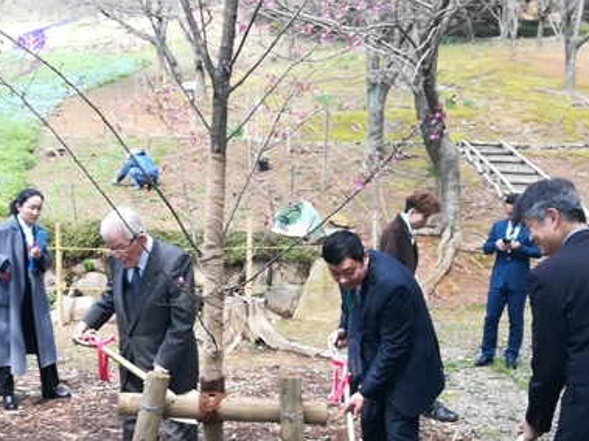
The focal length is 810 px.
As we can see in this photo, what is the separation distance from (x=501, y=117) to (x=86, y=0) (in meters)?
10.8

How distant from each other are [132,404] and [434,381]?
166 centimetres

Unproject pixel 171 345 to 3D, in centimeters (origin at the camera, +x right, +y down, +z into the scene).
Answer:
(-62, 63, 403)

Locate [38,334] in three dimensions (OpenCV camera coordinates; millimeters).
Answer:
(-2137, 952, 6650)

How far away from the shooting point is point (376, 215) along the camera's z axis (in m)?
11.9

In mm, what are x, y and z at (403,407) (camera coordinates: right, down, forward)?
(550, 947, 4027)

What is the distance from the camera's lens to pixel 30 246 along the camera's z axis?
6668 millimetres

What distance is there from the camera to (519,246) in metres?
7.46

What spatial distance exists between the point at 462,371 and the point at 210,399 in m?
5.43

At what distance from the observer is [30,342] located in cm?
673

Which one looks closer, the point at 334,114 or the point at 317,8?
the point at 317,8

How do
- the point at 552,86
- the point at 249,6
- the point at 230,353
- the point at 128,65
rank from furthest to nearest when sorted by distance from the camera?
the point at 128,65 → the point at 552,86 → the point at 249,6 → the point at 230,353

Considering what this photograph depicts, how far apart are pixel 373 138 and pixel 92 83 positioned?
47.3 ft

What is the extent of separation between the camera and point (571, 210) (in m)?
3.14

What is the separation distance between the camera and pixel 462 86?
2511 cm

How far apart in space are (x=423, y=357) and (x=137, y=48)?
33453 millimetres

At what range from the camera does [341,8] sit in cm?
992

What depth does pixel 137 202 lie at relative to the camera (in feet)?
46.5

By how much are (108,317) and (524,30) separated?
1503 inches

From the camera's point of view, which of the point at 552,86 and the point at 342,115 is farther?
the point at 552,86

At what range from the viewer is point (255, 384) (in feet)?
24.5

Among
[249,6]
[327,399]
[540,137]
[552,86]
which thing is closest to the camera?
[327,399]

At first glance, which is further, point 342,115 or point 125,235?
point 342,115
